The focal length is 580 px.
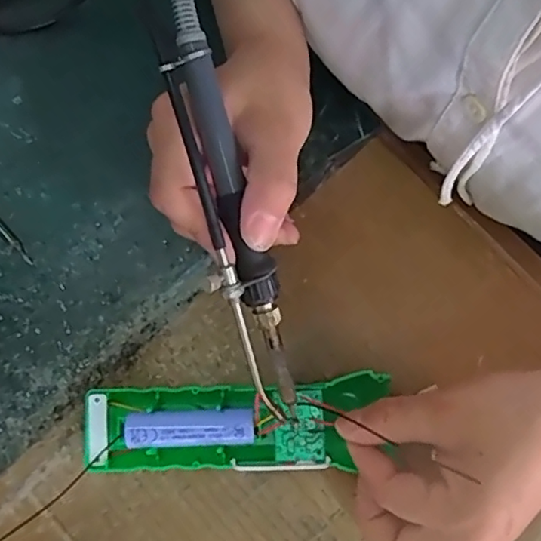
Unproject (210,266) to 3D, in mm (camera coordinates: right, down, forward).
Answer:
(-35, -2, 339)

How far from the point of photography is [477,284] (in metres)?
0.338

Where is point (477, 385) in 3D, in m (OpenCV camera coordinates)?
(0.090, 0.050, 0.251)

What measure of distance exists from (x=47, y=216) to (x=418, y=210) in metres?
0.217

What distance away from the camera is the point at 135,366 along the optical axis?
1.057 feet

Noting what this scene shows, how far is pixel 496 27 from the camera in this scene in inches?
8.40

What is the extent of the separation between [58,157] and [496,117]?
0.794ft

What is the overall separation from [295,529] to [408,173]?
0.209m

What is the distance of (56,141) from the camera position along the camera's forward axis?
1.131 ft

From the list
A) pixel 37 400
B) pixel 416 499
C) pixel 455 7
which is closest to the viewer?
pixel 455 7

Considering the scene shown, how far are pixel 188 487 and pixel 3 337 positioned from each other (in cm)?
13.3

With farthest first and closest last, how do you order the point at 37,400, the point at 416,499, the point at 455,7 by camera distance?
the point at 37,400 > the point at 416,499 > the point at 455,7

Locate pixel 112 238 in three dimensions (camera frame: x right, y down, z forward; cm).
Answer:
(-9.3, -1.9, 33.9)

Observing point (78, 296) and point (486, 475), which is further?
point (78, 296)

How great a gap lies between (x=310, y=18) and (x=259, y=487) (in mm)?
246

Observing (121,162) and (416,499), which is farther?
(121,162)

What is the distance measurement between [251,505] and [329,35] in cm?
24.7

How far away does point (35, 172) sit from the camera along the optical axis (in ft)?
1.114

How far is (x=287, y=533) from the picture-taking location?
12.29 inches

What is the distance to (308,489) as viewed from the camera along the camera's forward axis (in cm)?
31.7

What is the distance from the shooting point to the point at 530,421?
23.6 cm

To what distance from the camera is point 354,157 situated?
13.59 inches
